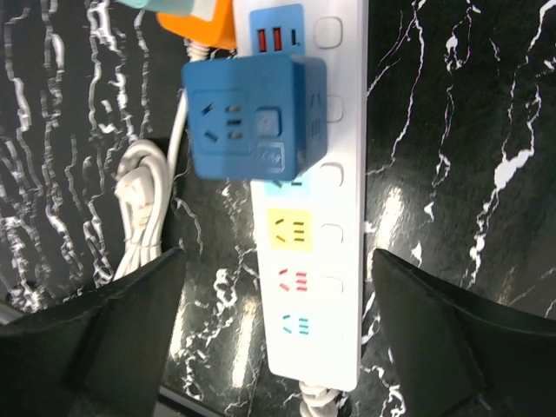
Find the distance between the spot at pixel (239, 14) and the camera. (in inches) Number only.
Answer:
8.1
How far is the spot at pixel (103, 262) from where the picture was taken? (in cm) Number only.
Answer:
38.2
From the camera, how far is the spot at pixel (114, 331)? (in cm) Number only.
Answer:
8.7
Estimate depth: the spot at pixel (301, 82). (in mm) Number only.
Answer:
159
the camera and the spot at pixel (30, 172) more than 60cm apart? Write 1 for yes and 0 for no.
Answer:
0
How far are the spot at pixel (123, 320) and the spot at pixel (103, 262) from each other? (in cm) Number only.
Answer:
33.1
